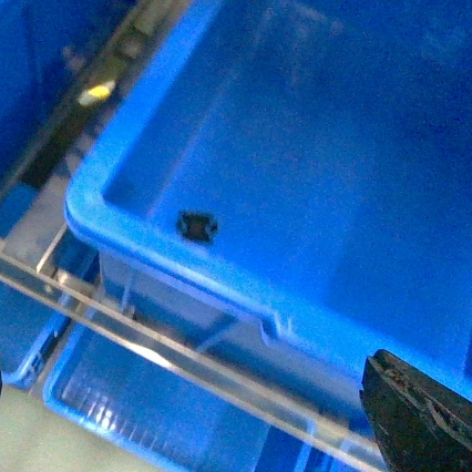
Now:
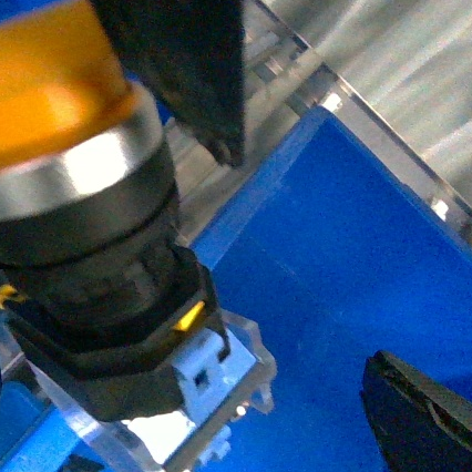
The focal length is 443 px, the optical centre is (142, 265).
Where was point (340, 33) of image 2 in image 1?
out of view
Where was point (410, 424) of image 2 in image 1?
on the gripper
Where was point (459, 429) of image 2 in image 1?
on the gripper
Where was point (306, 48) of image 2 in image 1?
out of view
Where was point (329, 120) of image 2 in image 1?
out of view
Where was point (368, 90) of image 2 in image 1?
out of view
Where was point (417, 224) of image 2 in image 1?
out of view
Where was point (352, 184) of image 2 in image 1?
out of view
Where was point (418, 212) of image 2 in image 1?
out of view
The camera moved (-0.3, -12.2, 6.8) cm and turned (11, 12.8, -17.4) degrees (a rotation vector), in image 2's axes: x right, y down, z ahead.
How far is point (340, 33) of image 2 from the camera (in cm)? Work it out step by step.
Match in image 1: out of view, so can't triangulate
Depth by eye ~ 83.5 cm
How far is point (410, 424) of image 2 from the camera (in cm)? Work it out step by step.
Match in image 1: it moves with the camera, so can't triangulate
Depth by eye ~ 8.3 cm
